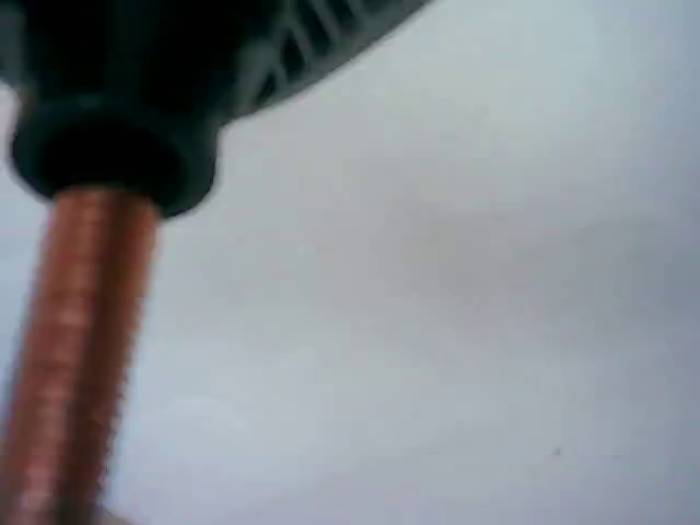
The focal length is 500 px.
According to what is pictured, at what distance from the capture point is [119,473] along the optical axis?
0.712 feet

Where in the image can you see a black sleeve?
(111, 148)
